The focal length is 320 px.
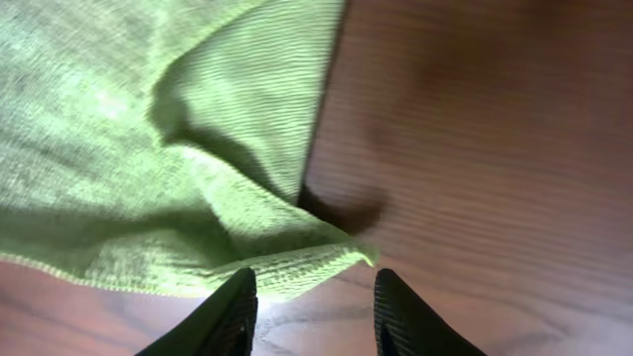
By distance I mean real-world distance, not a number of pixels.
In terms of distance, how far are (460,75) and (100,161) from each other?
0.648 feet

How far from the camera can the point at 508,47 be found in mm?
153

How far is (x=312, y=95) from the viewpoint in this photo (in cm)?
15.8

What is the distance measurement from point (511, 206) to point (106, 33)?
0.232 m

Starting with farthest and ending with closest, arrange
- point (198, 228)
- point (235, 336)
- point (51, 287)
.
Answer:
point (51, 287) → point (198, 228) → point (235, 336)

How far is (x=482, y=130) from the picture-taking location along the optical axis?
164mm

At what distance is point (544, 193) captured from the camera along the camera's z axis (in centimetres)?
17.1

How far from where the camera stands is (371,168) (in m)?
0.173

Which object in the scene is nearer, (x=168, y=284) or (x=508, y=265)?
(x=168, y=284)

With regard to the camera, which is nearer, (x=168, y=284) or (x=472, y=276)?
(x=168, y=284)

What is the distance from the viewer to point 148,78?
6.48 inches

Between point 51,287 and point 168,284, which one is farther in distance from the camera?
point 51,287

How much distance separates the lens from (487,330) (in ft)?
0.639

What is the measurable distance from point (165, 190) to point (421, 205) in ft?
0.464

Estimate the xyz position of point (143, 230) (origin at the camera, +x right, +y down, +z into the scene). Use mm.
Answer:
(-92, 29, 173)

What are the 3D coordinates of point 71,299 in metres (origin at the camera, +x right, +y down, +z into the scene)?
(-0.157, 0.080, 0.206)

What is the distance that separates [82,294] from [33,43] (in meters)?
0.151

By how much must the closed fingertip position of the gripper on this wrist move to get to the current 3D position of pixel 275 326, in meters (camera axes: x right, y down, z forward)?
(-0.024, 0.060, 0.108)

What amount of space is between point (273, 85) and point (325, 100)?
28 mm

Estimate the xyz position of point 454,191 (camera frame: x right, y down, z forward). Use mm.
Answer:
(76, 8, 173)

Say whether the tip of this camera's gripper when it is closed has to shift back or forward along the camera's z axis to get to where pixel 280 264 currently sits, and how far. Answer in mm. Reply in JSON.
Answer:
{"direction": "forward", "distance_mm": 62}

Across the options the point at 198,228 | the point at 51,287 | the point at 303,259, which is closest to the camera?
the point at 303,259

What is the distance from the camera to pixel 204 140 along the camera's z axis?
6.57 inches

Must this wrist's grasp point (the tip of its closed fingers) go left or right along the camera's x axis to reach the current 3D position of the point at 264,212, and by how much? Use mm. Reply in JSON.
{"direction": "left", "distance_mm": 25}

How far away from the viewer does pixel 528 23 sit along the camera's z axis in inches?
5.91

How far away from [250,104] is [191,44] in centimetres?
4.1

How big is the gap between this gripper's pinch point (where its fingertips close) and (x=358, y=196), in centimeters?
9.0
